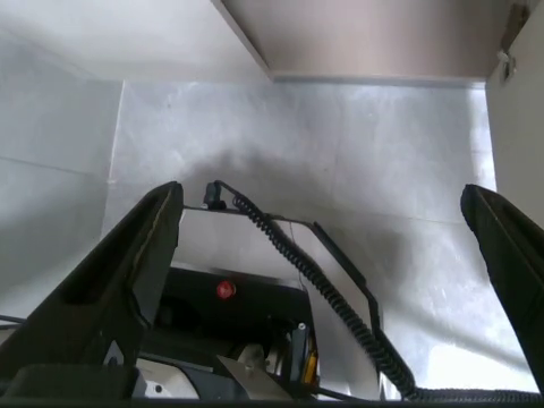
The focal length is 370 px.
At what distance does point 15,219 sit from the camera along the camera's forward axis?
0.73 metres

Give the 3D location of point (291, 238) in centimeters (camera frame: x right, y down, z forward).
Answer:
(3.2, 5.2, 55.5)

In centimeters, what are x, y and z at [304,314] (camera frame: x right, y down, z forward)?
(5.0, 16.4, 54.9)

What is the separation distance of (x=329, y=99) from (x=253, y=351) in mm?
526

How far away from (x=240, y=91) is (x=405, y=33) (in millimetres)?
377

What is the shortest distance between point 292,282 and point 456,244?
36.2 centimetres

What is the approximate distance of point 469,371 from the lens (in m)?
0.70

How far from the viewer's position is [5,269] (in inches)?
28.78

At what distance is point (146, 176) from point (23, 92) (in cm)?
32.4

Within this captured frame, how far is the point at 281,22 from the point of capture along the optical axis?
2.278 ft

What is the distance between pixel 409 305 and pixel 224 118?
57.6 cm

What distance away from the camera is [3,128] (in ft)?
2.17

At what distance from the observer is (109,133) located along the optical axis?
911 mm

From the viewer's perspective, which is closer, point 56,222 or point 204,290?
point 204,290

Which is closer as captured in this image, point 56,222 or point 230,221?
point 230,221

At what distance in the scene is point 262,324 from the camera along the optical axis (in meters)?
0.57

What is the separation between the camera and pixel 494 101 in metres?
0.56

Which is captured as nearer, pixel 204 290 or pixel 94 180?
pixel 204 290

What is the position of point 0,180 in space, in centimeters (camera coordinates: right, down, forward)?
(-47.6, -4.1, 69.2)

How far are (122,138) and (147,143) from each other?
2.42 inches

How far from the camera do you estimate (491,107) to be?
58.3 cm
